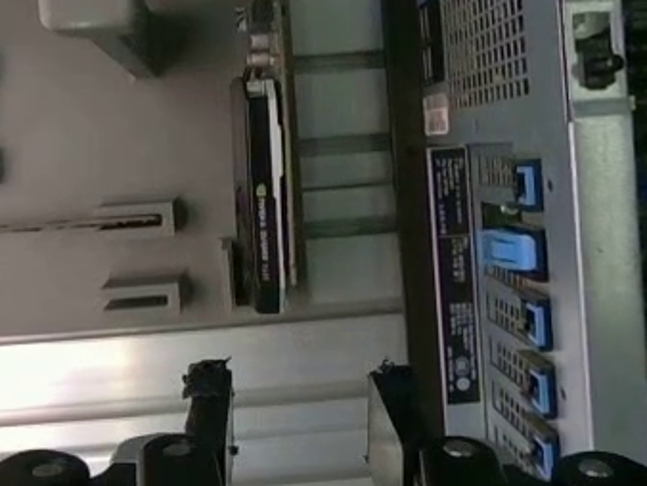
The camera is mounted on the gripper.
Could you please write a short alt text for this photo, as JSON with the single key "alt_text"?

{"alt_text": "A robot gripper's two dark jaws in front of a grey panel with a mounted card and an open metal computer chassis"}

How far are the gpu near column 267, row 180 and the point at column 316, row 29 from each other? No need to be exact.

11 centimetres.

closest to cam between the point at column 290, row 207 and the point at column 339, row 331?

The point at column 290, row 207.

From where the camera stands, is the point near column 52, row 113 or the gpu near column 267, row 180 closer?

The gpu.

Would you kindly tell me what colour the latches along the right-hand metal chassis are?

The latches are blue.

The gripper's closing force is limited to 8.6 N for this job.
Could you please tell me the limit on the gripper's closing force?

The gripper's closing force is limited to 8.6 N.

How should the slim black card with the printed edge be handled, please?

Gently, by its edges, without bending it.

